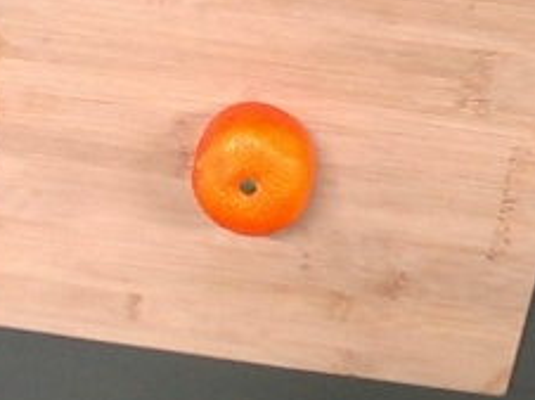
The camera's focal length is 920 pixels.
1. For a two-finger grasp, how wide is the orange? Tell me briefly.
The orange is roughly 63 mm across.
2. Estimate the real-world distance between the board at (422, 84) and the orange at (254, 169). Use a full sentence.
The straight-line distance between the board and the orange is 110 mm.
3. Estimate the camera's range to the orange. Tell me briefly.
From the lens, the orange is about 464 mm away.
